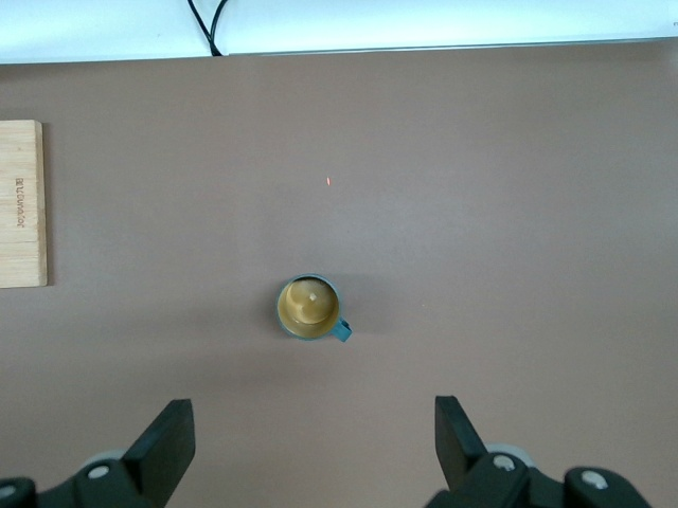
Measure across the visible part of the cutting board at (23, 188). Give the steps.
Physical size ≈ 23.6 cm
Endpoints: (23, 121), (23, 286)
Apparent size = 286 - 121 = 165 px
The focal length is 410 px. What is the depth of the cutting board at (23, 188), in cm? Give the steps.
Depth = focal length · physical size / apparent size = 410 · 23.6 / 165 = 58.6 cm
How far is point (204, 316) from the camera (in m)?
0.597
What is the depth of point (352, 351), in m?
0.603
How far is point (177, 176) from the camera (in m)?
0.601
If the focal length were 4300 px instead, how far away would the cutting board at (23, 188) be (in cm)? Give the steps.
Depth = focal length · physical size / apparent size = 4300 · 23.6 / 165 = 615.0 cm
